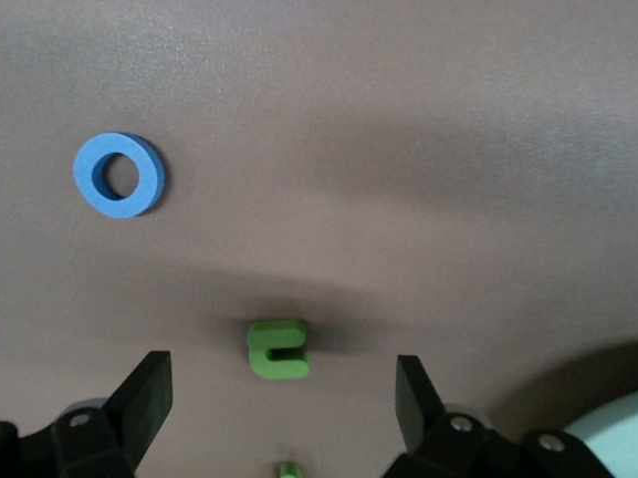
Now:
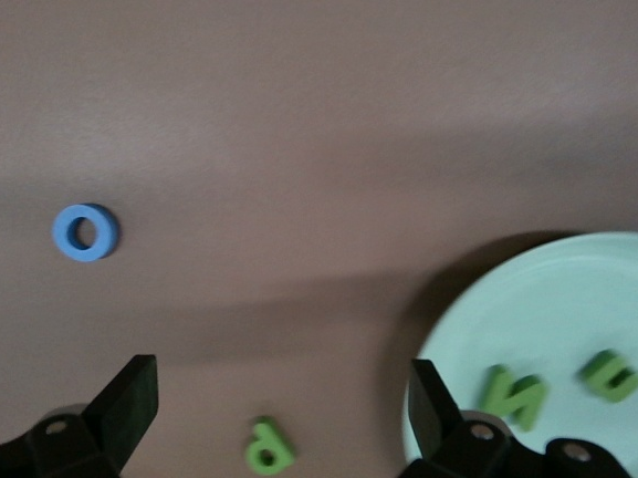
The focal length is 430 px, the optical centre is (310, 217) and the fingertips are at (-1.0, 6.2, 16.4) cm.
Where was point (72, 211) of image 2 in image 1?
[108, 142]
